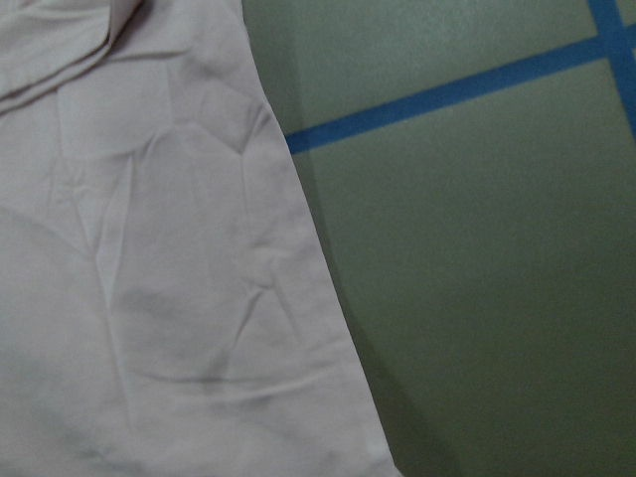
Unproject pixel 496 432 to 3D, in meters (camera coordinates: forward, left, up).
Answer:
(0.183, -0.071, -0.078)

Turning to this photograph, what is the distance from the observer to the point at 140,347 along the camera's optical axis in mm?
217

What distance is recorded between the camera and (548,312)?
18.2 centimetres

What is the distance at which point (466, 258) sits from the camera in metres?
0.190

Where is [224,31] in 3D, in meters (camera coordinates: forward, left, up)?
(0.213, 0.044, 0.095)

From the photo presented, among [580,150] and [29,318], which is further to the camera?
[29,318]

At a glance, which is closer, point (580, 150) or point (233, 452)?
point (580, 150)

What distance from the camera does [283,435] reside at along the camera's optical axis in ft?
0.659

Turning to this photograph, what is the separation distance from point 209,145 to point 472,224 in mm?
124

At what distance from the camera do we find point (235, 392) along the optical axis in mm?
207

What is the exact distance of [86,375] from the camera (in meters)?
0.221

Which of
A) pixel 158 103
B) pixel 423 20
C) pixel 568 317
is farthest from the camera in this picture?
pixel 158 103

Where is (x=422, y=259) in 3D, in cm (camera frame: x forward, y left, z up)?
(19.4, -4.4, -1.0)

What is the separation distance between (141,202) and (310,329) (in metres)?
0.102

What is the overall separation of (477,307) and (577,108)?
0.090 m

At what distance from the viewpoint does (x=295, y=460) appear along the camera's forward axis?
199 millimetres

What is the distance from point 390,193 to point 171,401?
0.138 metres

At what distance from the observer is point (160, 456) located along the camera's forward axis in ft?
0.691

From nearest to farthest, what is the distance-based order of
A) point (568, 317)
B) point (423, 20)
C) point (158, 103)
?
point (568, 317) < point (423, 20) < point (158, 103)

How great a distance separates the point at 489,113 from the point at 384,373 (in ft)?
0.386

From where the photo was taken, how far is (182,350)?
0.213 metres

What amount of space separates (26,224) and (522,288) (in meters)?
0.238
